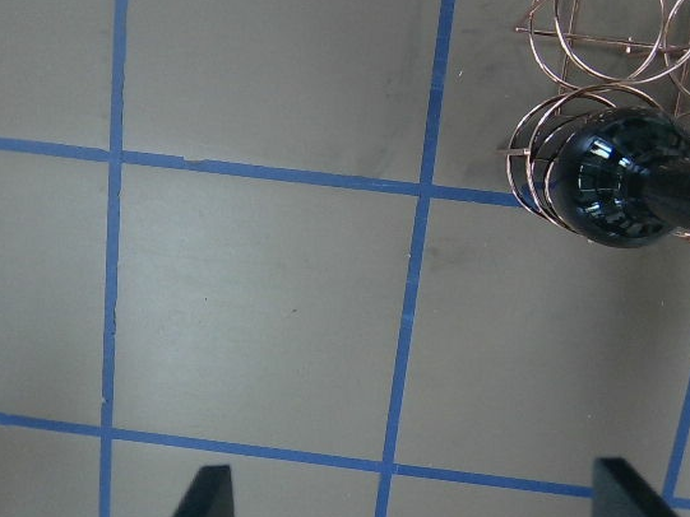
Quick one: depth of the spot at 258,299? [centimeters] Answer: ~48.6 cm
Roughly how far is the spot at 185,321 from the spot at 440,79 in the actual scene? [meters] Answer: ~0.282 m
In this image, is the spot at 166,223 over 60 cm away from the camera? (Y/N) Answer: N
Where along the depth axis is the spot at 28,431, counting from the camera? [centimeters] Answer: ~52.8 cm
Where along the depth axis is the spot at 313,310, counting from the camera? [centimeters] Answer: ~48.4 cm
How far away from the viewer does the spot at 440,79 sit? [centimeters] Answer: ~43.9 cm
